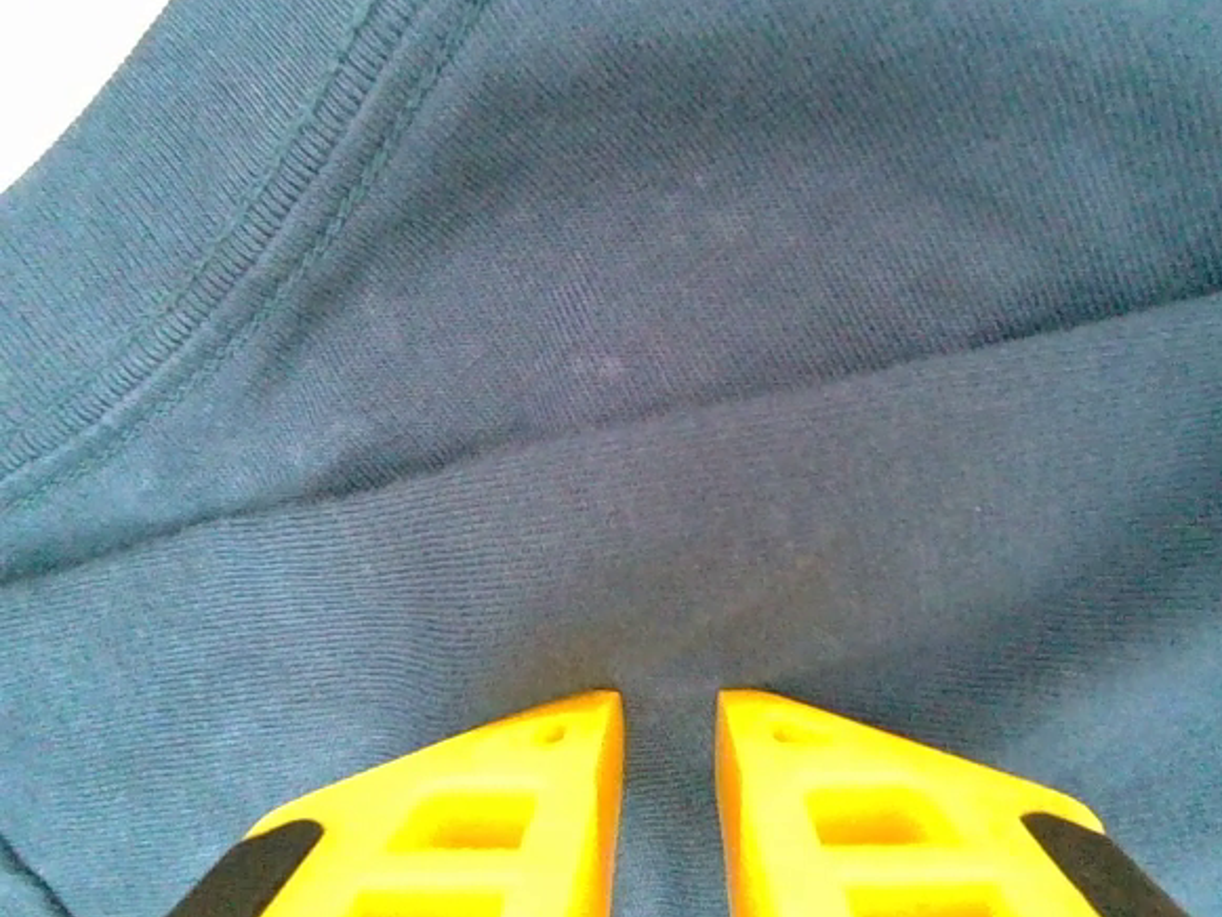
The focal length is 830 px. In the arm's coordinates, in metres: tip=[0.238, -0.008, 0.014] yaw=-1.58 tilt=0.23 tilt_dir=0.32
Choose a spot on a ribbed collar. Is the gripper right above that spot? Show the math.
Ribbed collar: at (266, 230)
Spot straight below the gripper: (667, 733)
Error right in the picture ≈ -0.040 m
Error up in the picture ≈ 0.056 m
Picture right, in the arm's axes = (cos(yaw), sin(yaw)) = (cos(-1.58), sin(-1.58)) = (-0.009, -1.000)
Picture up, in the arm's axes = (-sin(yaw), cos(yaw)) = (1.000, -0.009)
Move = error right · picture right + error up · picture up = -0.040 · (-0.009, -1.000) + 0.056 · (1.000, -0.009) = (0.056, 0.039) m
New position = tip + move = (0.238, -0.008) + (0.056, 0.039) = (0.294, 0.031) m
Length of the move = √(0.056² + 0.039²) = 0.068 m
Lined up (within 0.02 m)? 0.068 ≥ 0.02, so no
